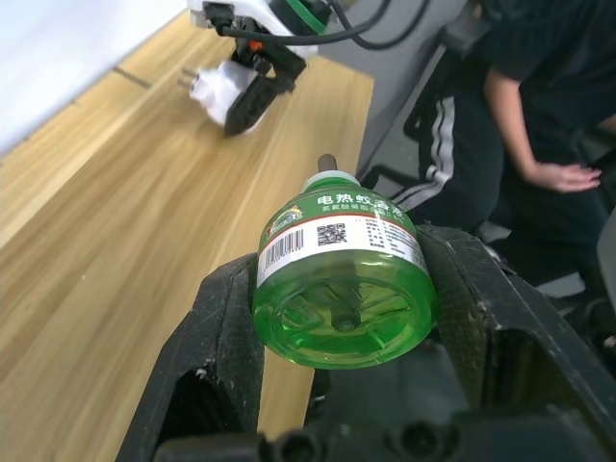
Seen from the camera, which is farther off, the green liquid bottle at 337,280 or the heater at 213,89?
the heater
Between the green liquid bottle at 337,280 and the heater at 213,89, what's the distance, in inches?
about 11.3 inches
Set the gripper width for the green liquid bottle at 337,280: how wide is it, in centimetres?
about 4.0 centimetres
